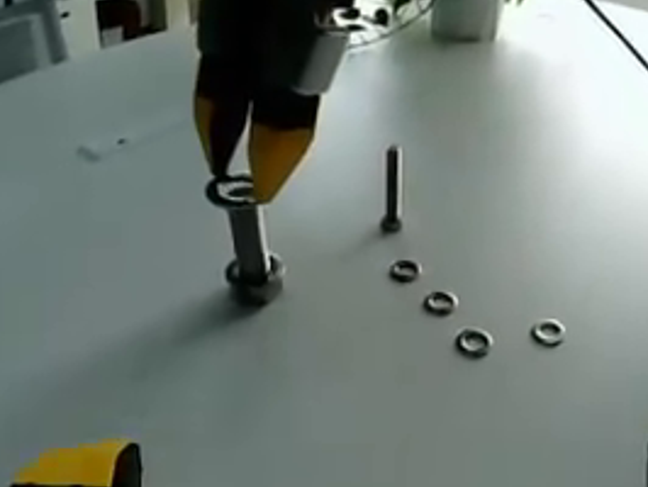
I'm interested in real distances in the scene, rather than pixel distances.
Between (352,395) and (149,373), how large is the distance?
0.366 ft

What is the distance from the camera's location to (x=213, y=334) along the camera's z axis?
29.1cm

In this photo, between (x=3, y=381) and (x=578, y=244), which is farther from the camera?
(x=578, y=244)

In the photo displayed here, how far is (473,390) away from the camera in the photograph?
0.246 metres

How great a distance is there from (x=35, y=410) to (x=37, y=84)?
31.58 inches

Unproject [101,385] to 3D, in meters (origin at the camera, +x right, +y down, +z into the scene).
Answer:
(-0.125, 0.079, 0.260)

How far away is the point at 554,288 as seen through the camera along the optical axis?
0.306 meters

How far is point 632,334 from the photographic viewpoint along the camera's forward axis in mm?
263

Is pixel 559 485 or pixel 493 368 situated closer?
pixel 559 485

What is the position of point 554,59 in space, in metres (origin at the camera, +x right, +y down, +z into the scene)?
(0.393, -0.318, 0.786)

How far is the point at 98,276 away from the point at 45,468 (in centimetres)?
27.3

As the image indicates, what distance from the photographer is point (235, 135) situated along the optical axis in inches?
11.02

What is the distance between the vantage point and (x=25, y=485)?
3.30 inches

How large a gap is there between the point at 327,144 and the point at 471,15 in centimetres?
55.8

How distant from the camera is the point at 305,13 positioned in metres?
0.203

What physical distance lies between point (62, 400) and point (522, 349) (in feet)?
0.839

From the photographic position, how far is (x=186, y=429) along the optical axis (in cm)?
23.6

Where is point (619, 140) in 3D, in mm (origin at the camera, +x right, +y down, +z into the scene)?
(326, -114, 496)

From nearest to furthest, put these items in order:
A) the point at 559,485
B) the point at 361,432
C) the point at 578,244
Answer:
the point at 559,485, the point at 361,432, the point at 578,244

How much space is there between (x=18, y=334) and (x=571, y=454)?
1.079ft

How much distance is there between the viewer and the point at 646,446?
0.659 ft

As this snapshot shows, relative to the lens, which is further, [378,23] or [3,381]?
[378,23]

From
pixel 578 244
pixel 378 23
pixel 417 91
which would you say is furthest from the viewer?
pixel 378 23
